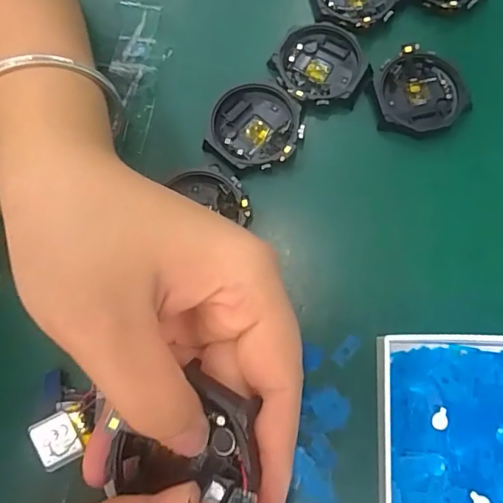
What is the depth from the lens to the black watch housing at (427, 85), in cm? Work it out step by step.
Edge pixels: (373, 96), (469, 96)
Physical size across the line of sight ≈ 5.4 cm
Apparent size = 469 - 373 = 96 px
Focal length ≈ 480 px
Depth = focal length * physical size / apparent size = 480 * 5.4 / 96 = 27.0 cm
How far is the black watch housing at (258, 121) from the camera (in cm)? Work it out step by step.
Edge pixels: (208, 126), (300, 126)
Physical size across the line of sight ≈ 4.9 cm
Apparent size = 300 - 208 = 92 px
Depth = focal length * physical size / apparent size = 480 * 4.9 / 92 = 25.6 cm
